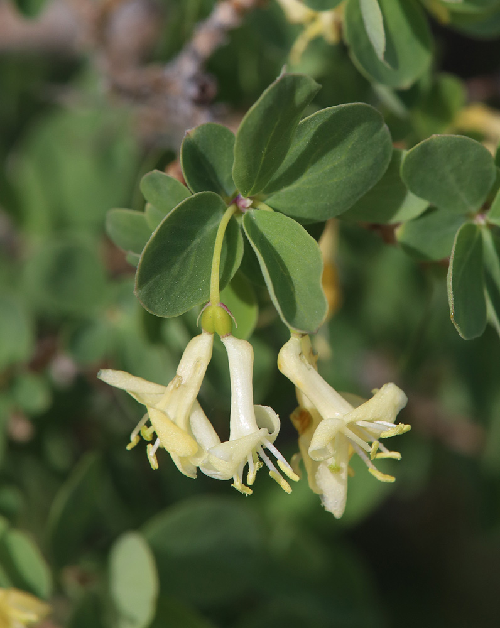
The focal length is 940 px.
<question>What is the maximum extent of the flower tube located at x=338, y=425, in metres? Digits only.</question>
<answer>0.015</answer>
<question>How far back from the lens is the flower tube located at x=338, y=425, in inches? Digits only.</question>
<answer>3.2</answer>
